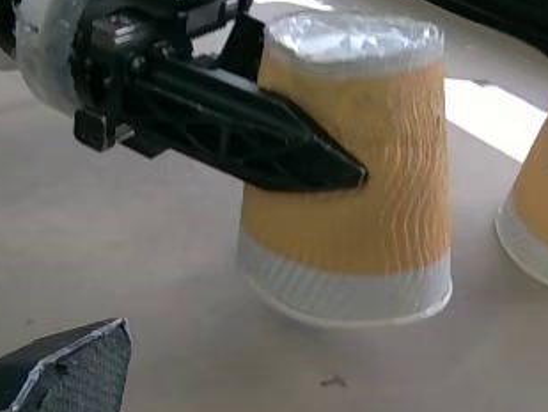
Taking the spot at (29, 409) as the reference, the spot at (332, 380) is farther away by 16.2 centimeters.
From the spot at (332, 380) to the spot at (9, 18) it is 16.5 centimeters.
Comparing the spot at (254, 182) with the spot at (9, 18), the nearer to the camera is the spot at (254, 182).
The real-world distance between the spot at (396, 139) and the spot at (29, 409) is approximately 14.6 centimeters.
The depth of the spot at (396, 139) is 19.8 centimeters.
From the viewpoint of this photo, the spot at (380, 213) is 20.4 centimeters away.
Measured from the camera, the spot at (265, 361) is 23.7 centimeters away.
